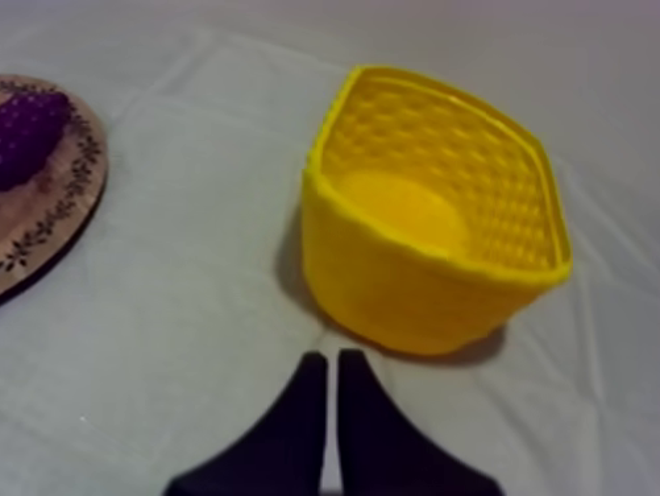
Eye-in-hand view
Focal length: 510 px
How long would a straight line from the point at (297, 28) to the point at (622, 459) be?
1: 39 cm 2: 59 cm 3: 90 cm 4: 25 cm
2: 59 cm
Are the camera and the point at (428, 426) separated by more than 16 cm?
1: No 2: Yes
2: Yes
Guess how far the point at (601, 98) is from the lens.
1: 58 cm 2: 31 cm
1: 58 cm
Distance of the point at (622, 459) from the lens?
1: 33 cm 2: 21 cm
1: 33 cm
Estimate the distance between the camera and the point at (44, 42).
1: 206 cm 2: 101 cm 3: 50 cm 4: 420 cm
3: 50 cm
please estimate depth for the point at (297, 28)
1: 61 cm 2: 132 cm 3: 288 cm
1: 61 cm
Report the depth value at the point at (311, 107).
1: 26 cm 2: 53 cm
2: 53 cm
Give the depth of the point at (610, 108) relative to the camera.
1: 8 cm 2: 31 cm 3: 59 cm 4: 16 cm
3: 59 cm
